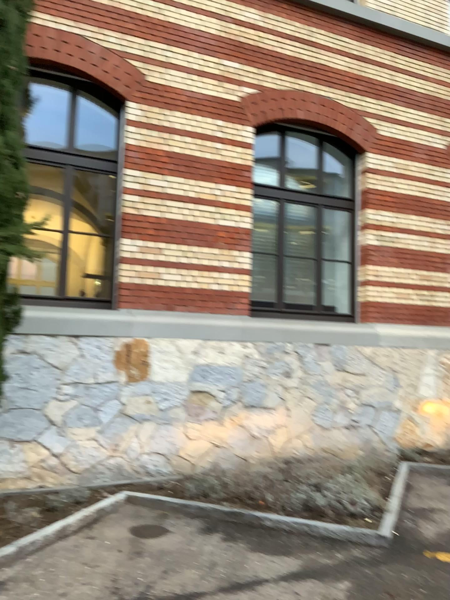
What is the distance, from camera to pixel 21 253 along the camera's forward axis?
3.58 meters

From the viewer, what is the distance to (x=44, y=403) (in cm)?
490

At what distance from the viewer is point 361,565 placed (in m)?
3.27

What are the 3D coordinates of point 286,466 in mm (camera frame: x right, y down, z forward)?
(583, 1629, 4711)

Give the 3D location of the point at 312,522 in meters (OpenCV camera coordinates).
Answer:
(0.69, 1.79, 3.91)

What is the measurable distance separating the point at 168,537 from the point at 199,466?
3.50 feet

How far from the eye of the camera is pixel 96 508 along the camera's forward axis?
4.24 metres

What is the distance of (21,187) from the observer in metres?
3.66

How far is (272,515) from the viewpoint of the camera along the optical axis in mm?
3992

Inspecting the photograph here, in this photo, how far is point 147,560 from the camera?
3.35 meters

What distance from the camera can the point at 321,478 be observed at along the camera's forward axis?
14.8 ft

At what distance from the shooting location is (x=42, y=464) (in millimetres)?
4793

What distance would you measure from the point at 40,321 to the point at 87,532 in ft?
6.79

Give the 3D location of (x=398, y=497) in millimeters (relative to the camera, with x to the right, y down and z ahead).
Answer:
(1512, 1763, 4336)
